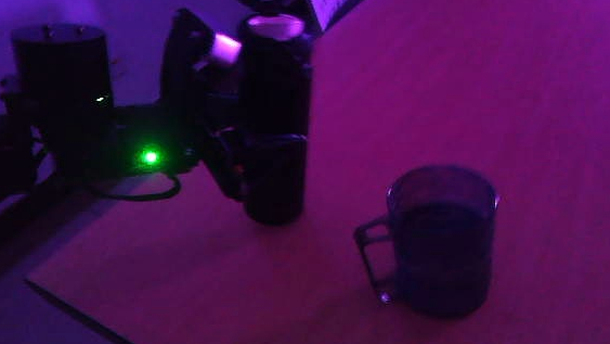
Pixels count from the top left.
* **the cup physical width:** 10.0 cm
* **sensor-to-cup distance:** 36.0 cm
